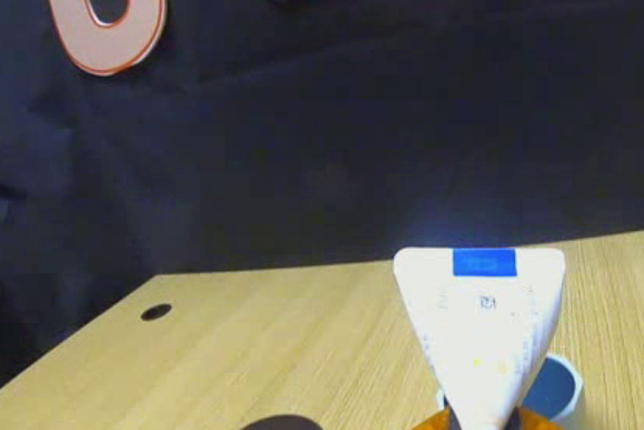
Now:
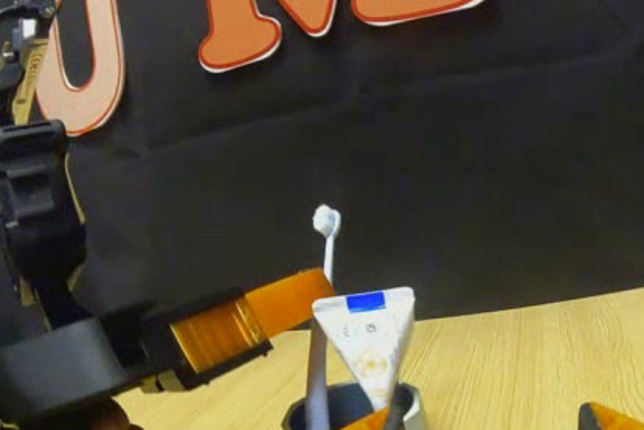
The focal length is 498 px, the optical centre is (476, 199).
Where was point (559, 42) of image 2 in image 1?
out of view
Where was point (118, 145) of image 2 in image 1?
[160, 81]
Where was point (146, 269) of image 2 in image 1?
[195, 209]
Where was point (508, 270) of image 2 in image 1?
[595, 205]
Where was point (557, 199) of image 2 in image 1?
out of view
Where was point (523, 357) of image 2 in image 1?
[622, 297]
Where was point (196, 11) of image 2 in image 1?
out of view
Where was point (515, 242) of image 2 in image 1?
[606, 178]
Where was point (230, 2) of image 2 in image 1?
out of view
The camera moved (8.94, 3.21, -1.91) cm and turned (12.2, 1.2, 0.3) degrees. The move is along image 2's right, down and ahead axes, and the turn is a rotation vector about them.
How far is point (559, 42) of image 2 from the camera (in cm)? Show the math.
Same point in image 1: out of view, so can't triangulate
Depth: about 48.1 cm
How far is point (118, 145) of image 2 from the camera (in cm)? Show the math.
Same point in image 1: (160, 81)
Lens distortion: too large to triangulate
Depth: about 56.8 cm
